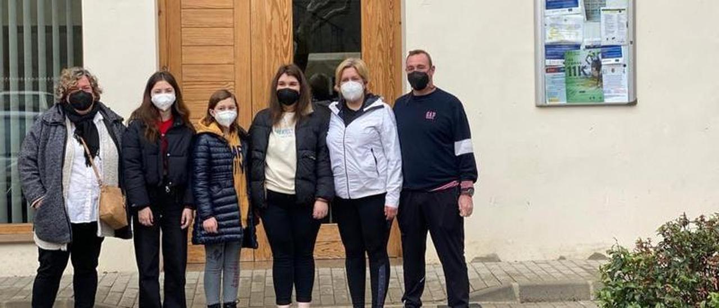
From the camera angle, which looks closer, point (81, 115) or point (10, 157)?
point (81, 115)

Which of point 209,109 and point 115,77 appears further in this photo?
point 115,77

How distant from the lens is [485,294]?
7156 millimetres

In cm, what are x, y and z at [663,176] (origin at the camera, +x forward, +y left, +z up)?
(827, -295, -22)

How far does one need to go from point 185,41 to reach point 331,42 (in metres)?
1.42

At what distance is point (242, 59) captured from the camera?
8.27 metres

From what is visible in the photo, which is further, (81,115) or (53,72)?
(53,72)

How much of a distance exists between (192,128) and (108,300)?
6.61ft

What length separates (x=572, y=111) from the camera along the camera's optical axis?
8.19 m

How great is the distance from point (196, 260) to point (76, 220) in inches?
109

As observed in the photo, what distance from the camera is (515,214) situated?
823 cm

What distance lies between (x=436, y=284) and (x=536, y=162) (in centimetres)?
164

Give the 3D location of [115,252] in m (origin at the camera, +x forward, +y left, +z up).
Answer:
(8.00, 2.29, -0.93)

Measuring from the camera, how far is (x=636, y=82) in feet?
26.8

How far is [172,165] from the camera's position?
575cm

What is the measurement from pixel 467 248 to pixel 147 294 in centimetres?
341

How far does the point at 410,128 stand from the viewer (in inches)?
239

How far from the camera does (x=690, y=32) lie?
8.20 m

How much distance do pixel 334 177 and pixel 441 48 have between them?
2665 millimetres

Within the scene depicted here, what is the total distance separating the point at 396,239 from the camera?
8484 mm

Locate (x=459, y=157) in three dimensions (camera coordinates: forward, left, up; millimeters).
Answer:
(6086, -713, -26)
